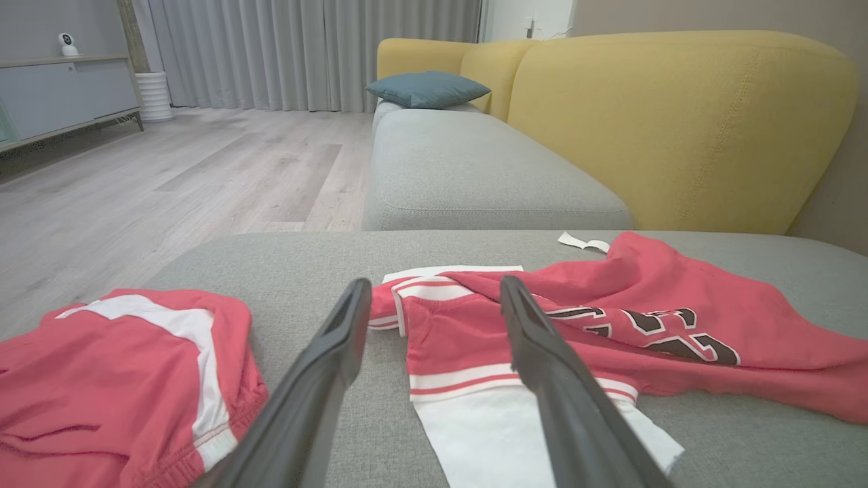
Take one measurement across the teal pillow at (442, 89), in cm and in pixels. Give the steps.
Physical size ≈ 64.5 cm
Edge pixels: (367, 89), (489, 89)
Apparent size = 489 - 367 = 122 px
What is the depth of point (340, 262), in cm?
37.4
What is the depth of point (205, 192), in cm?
145.8
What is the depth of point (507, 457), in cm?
19.4
